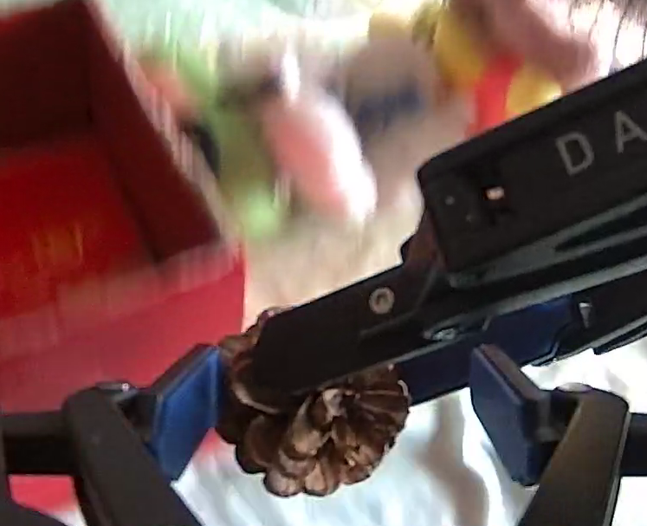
| depth to the spot at pixel (x=407, y=439) | 283 mm |
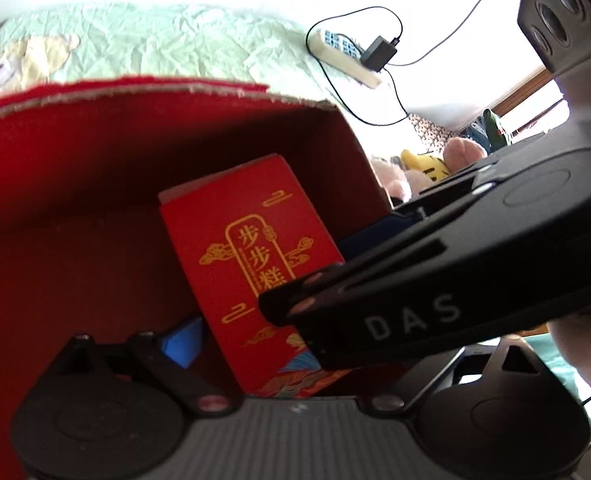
| depth to the spot at pixel (x=103, y=243) | 187 mm |
